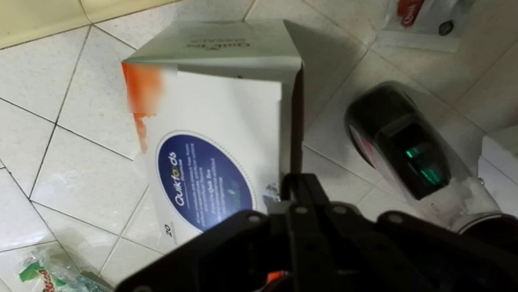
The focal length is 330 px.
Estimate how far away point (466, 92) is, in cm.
32.2
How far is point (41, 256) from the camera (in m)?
0.40
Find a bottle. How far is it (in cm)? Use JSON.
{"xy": [419, 150], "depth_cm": 24.3}
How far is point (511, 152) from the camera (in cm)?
29.1
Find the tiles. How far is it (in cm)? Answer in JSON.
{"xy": [86, 174], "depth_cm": 36.4}
